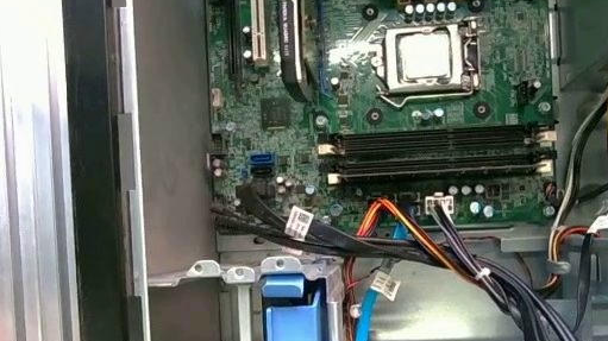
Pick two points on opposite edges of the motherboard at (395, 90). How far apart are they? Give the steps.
Physical size ≈ 24.3 cm
Endpoints: (211, 90), (551, 90)
Size in the image = 551 - 211 = 340 px
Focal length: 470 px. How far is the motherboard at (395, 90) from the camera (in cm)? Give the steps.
Distance from the camera = focal length × physical size / size in the image = 470 × 24.3 / 340 = 33.6 cm
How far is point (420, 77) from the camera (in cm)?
33.1
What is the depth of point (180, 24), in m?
0.299
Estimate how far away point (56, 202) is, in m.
0.375
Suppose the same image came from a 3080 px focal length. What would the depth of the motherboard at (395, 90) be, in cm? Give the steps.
Distance from the camera = focal length × physical size / size in the image = 3080 × 24.3 / 340 = 220.1 cm
